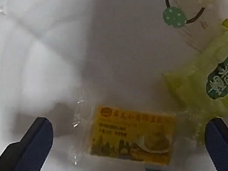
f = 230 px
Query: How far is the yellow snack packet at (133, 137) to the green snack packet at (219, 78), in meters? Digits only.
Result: 0.061
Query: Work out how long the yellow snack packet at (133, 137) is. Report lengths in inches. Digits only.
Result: 1.6
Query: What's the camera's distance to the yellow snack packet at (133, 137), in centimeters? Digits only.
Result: 10.6
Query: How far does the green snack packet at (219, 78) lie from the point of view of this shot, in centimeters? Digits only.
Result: 12.5
